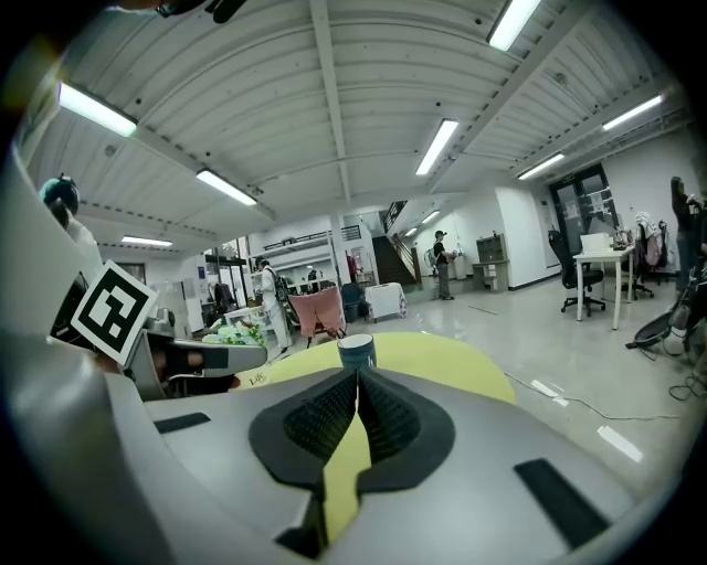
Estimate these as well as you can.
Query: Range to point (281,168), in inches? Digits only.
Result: 96.8
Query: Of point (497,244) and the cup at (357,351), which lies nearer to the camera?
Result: cup at (357,351)
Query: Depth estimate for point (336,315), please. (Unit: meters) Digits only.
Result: 2.336
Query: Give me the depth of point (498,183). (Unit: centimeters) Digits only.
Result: 307.8
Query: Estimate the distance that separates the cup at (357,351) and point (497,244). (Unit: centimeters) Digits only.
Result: 489.3
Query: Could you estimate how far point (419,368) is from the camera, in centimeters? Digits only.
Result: 38.0
